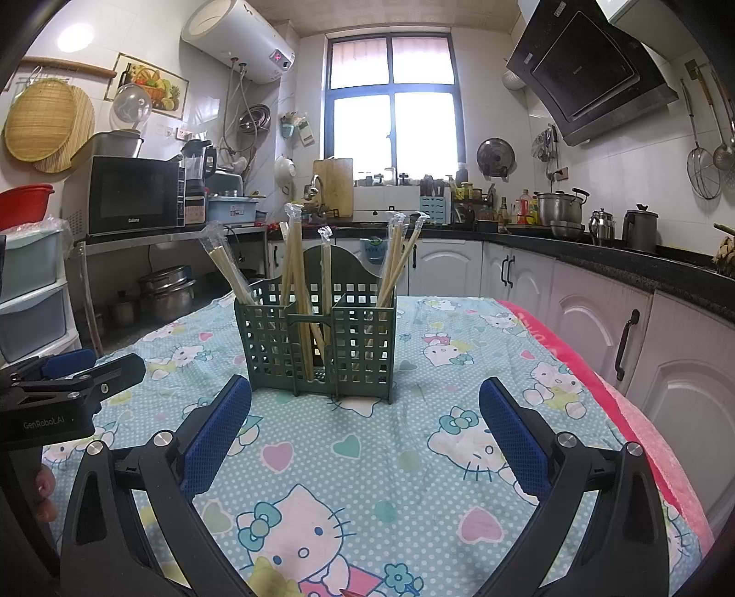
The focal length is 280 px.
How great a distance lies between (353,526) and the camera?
0.468ft

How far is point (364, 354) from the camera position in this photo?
0.286 meters

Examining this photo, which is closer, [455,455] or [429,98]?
[455,455]

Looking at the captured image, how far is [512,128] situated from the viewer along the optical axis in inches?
63.95

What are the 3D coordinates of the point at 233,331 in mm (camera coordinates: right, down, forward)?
(-247, 57, 489)

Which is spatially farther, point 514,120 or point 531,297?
point 514,120

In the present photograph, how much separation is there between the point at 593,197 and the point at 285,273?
150.4 centimetres

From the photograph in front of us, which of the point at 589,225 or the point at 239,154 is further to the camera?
the point at 239,154

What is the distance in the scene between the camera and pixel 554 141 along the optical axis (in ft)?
4.175

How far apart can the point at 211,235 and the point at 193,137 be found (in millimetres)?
1606

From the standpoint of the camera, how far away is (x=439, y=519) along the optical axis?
0.470 feet

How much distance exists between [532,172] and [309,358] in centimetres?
212.8

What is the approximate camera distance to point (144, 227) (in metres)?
0.722

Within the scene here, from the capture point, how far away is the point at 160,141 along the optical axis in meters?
1.007

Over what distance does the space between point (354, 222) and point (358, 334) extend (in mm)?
1839

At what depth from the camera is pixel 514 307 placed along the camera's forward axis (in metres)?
0.614

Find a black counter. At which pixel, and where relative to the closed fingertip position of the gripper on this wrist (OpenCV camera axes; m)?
[597, 262], offset (0.448, -0.112, 0.273)

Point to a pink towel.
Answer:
[649,440]

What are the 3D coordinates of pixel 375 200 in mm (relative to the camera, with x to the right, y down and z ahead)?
(82, -740, 1990)
